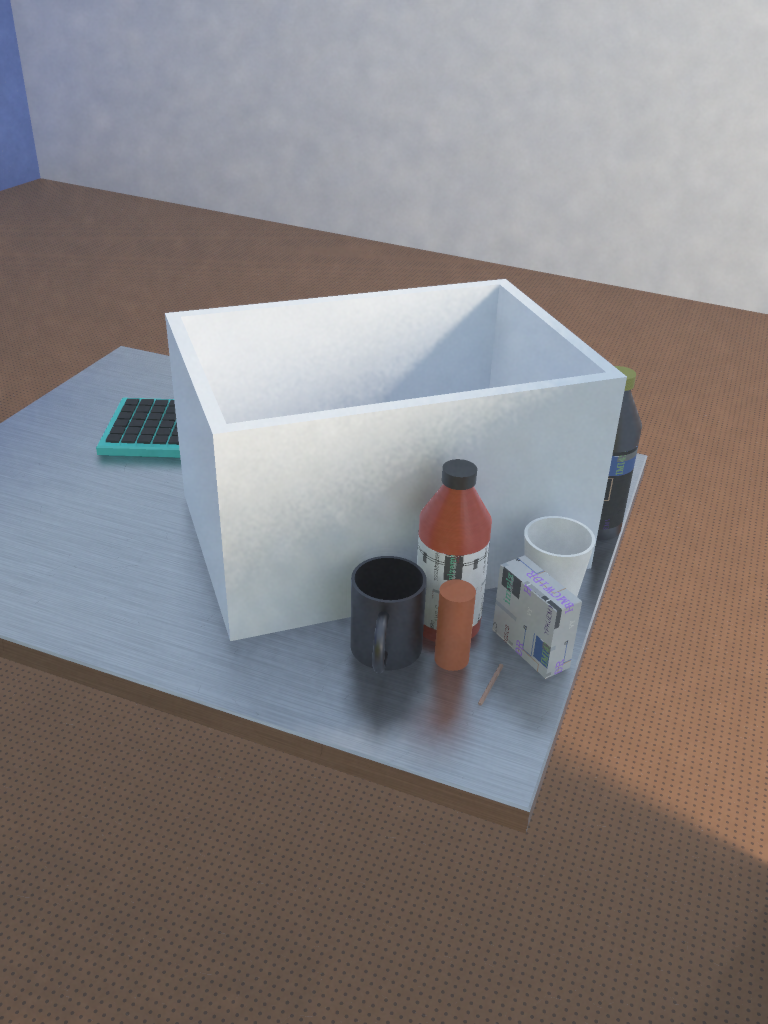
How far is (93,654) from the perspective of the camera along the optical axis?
0.862 meters

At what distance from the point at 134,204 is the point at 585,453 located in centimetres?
390.4

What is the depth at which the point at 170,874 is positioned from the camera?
145.5 cm

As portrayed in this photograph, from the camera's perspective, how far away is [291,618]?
2.924 feet

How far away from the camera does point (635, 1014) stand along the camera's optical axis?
1295 millimetres

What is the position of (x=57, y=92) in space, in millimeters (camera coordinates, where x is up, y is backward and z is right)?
(1918, -4338, -1493)

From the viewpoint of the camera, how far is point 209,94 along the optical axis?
13.104 ft

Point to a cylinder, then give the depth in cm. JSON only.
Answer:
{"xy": [454, 624], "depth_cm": 82.7}

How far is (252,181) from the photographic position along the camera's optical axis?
4.110 metres

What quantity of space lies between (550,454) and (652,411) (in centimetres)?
200.0

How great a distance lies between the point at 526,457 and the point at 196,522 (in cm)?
35.8

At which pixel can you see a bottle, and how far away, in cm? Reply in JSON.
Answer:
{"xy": [454, 540], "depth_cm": 82.0}

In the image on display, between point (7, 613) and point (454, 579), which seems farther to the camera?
point (7, 613)

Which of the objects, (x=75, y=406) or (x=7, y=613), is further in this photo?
(x=75, y=406)

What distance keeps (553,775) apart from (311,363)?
3.084ft

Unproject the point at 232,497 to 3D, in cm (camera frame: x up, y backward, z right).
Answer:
(1.2, -79.7, -12.7)

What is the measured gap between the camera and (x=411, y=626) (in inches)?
32.89

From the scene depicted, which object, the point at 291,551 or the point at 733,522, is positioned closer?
the point at 291,551

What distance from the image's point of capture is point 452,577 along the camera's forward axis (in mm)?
843
